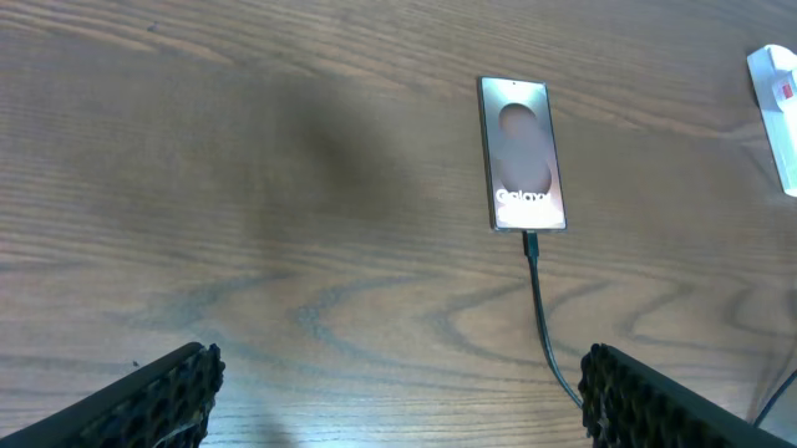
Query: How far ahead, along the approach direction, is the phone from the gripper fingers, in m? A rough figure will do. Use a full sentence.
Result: In the pointing direction, the distance still to close between the jaws and the phone is 0.32 metres.
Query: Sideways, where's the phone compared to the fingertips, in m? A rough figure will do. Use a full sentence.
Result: Seen from the wrist camera, the phone is offset from the fingertips by 0.12 metres to the right.
